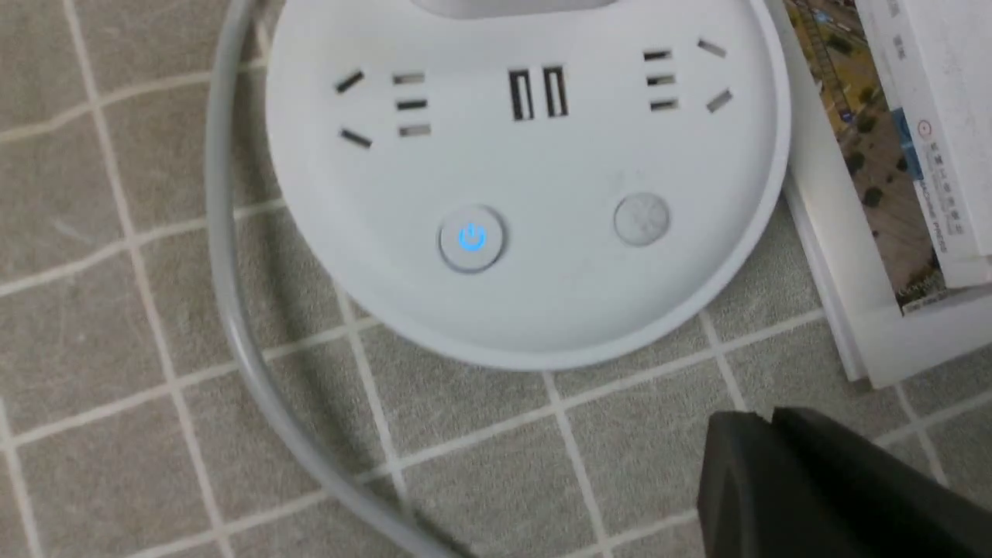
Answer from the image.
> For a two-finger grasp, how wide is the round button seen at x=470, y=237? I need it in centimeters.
1.5
